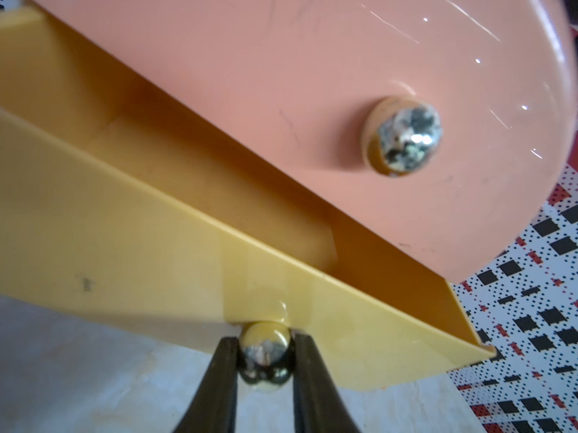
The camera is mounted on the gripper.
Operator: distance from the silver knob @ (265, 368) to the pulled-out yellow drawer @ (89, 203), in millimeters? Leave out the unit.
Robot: 69
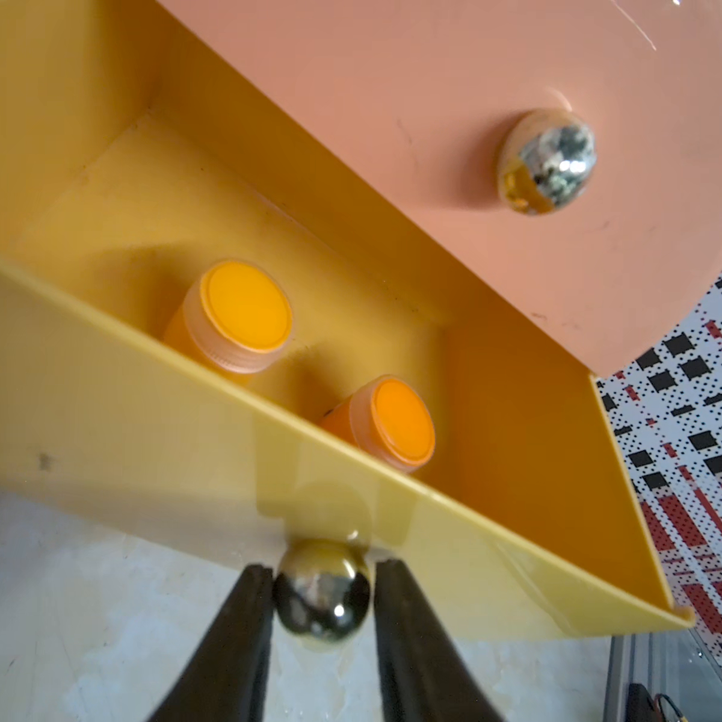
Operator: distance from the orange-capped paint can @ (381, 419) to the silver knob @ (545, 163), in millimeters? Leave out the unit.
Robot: 81
